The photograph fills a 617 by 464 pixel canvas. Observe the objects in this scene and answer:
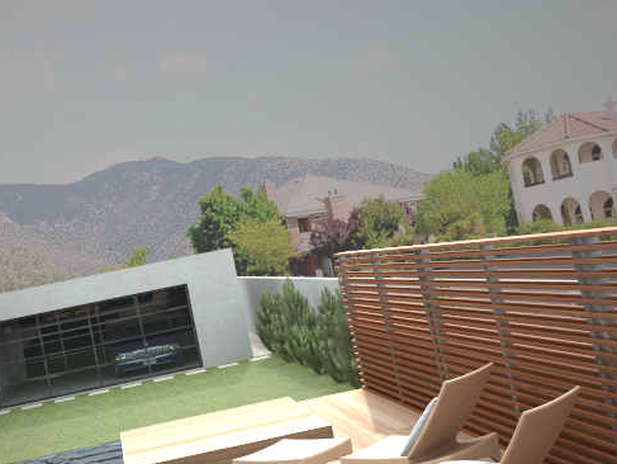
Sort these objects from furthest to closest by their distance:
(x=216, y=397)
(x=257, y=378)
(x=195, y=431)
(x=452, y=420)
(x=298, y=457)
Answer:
(x=257, y=378) → (x=216, y=397) → (x=195, y=431) → (x=298, y=457) → (x=452, y=420)

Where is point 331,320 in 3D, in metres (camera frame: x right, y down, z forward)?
(0.38, 1.55, 20.22)

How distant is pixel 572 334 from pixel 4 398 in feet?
70.9

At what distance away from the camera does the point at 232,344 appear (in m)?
28.1

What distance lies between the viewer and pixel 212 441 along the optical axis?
1118 centimetres

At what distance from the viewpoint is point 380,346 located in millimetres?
13230

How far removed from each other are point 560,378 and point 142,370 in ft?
67.3

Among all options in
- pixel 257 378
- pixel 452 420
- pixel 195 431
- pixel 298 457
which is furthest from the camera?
pixel 257 378

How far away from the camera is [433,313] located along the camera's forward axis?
1093 centimetres

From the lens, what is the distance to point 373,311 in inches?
518

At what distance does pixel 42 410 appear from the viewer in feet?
83.0

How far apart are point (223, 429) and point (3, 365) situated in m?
16.7

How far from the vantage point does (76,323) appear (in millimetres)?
27531

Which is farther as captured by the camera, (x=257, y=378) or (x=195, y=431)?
(x=257, y=378)

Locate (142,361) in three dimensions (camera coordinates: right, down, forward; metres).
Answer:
(-4.13, 3.23, 27.81)

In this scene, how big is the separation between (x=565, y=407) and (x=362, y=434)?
15.1ft

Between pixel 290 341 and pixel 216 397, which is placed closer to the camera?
pixel 216 397

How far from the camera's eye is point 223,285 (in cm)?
2811

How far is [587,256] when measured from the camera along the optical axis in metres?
7.37

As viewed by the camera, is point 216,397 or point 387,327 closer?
point 387,327

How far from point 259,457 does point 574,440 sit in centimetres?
278

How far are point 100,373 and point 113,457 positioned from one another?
1500 cm

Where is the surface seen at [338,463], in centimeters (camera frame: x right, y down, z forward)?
(25, 207, 1030)
